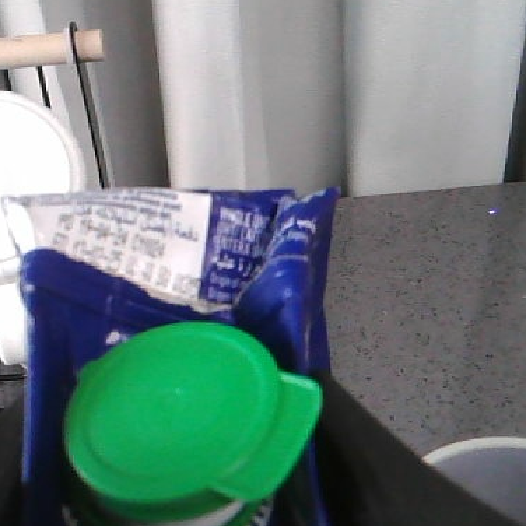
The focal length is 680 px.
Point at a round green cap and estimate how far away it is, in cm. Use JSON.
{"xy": [186, 418], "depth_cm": 8.7}
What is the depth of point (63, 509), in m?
0.090
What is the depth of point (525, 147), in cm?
50.1
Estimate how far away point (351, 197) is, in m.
0.529
